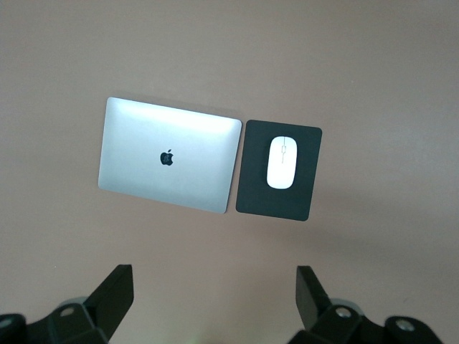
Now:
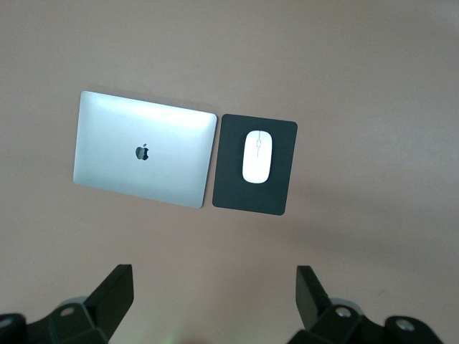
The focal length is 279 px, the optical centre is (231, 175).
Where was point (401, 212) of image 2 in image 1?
[427, 219]
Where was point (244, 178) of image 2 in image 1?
[268, 184]
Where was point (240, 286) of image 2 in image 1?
[263, 291]
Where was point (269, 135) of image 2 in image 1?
[294, 140]
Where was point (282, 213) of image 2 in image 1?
[306, 218]
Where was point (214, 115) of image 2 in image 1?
[238, 121]
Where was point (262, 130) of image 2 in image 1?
[287, 135]
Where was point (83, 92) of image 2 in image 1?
[109, 98]
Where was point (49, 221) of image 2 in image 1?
[74, 225]
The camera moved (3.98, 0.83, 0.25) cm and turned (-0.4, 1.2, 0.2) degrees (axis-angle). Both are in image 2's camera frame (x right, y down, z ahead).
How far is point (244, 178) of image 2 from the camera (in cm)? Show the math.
Match in image 1: (268, 184)
Lens distortion: small
Without the rotation = (268, 184) rotated by (0.4, -1.2, -0.2) degrees = (262, 182)
Parallax in x = 262 - 244 = 18 px
Pixels from centre = 262 - 231 = 31 px
Depth = (focal length · move right - pixels from centre · move ahead) / parallax = (279 · 3.98 - 31 · 0.25) / 18 = (1110.42 - 7.75) / 18 = 1102.67 / 18 = 61.3 cm
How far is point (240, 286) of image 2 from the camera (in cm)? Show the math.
Match in image 1: (263, 291)
Lens distortion: small
Without the rotation = (263, 291) rotated by (0.4, -1.2, -0.2) degrees = (257, 288)
Parallax in x = 257 - 240 = 17 px
Pixels from centre = 257 - 231 = 26 px
Depth = (focal length · move right - pixels from centre · move ahead) / parallax = (279 · 3.98 - 26 · 0.25) / 17 = (1110.42 - 6.5) / 17 = 1103.92 / 17 = 64.9 cm
